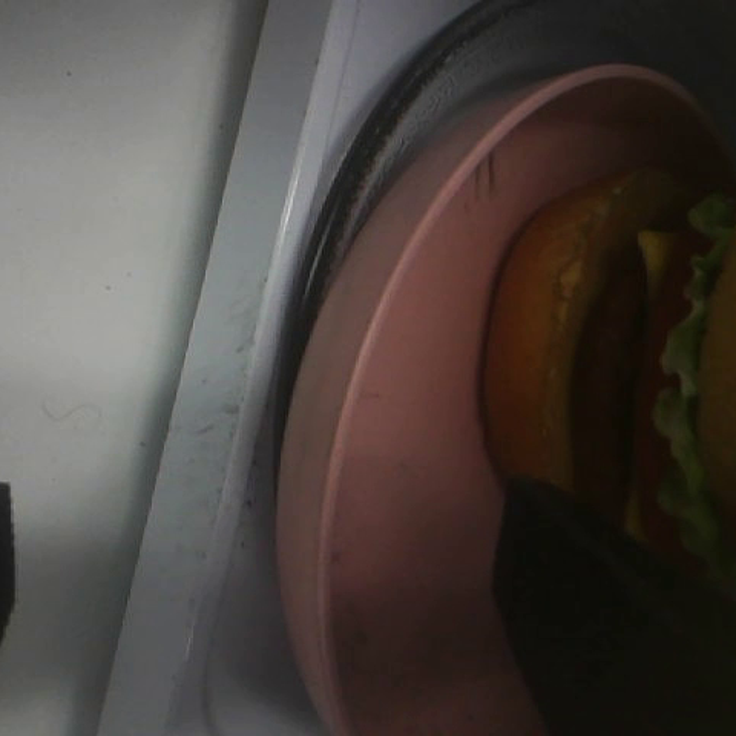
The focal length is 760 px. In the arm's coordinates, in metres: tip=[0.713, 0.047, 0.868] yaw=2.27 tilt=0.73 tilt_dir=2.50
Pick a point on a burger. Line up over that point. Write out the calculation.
Burger: pixel (594, 338)
Going straight down, the gripper lands at: (28, 418)
Offset right in the picture ≈ 0.126 m
Offset up in the picture ≈ 0.014 m
Picture right, in the arm's axes = (cos(yaw), sin(yaw)) = (cos(2.27), sin(2.27)) = (-0.644, 0.765)
Picture up, in the arm's axes = (-sin(yaw), cos(yaw)) = (-0.765, -0.644)
Move = offset right * picture right + offset up * picture up = 0.126 * (-0.644, 0.765) + 0.014 * (-0.765, -0.644) = (-0.092, 0.087) m
New position = tip + move = (0.713, 0.047) + (-0.092, 0.087) = (0.621, 0.134) m
Length of the move = sqrt((-0.092)^2 + 0.087^2) = 0.127 m
Lined up to begin with (within 0.02 m)? 0.127 >= 0.02, so no
